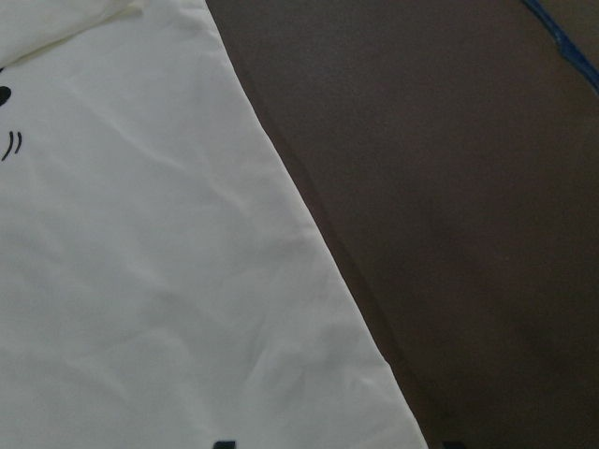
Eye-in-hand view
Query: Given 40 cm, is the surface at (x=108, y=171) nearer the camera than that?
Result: Yes.
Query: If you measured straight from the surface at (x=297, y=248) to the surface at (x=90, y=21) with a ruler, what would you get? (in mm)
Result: ~227 mm.
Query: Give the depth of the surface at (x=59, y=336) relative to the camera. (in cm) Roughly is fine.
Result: ~24 cm.
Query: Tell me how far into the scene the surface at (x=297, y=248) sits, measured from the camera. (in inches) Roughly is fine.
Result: ~9 in.
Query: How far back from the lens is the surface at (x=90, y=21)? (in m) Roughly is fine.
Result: ~0.30 m.
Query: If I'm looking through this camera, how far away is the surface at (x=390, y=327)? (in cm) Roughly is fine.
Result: ~21 cm.
